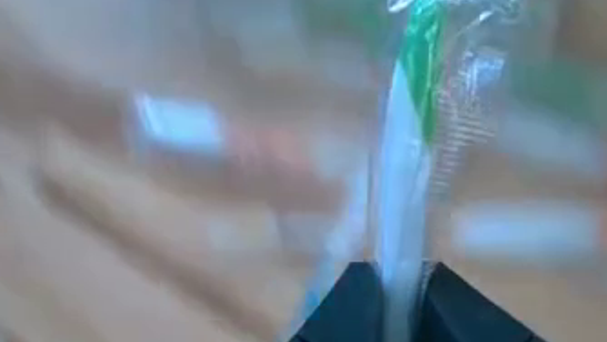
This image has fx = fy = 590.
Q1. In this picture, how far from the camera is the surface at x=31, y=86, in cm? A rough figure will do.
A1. 41

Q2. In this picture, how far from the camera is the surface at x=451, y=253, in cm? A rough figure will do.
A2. 24

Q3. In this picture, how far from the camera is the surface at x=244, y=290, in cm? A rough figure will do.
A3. 30

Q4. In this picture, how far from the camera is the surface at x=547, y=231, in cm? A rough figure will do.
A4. 22

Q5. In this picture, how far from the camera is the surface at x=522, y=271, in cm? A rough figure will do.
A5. 23

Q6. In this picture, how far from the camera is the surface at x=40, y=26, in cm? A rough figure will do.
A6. 41

